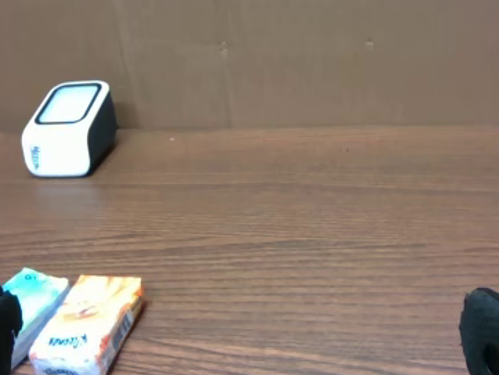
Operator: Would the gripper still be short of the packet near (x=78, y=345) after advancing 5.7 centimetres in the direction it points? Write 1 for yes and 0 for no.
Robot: 1
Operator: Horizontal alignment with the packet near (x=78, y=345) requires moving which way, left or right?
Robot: Left
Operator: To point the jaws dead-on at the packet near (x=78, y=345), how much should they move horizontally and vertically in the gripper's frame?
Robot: 11.1 centimetres to the left and 16.7 centimetres down
